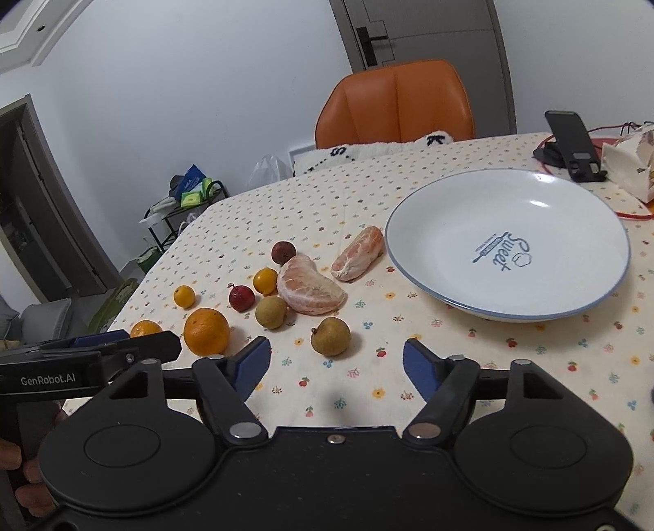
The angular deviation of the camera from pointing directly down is 56 deg.
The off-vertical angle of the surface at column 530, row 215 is 72 deg.
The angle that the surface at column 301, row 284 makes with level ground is 14 deg.
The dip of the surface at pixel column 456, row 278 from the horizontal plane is 2 deg.
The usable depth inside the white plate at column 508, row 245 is 35 mm.
